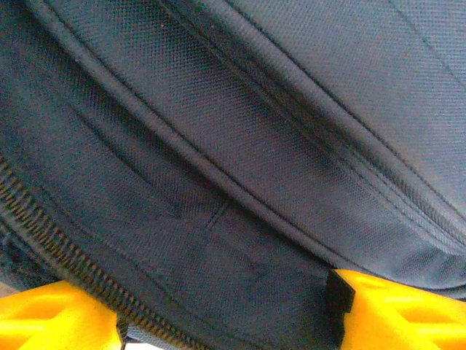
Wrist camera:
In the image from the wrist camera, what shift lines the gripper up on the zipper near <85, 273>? left: 0.035 metres; up: 0.021 metres
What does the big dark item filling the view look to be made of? Woven fabric
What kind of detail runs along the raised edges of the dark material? Lines of stitching
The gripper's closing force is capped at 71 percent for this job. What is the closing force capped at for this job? The closing force is capped at 71 percent.
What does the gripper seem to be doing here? Handling a zippered bag
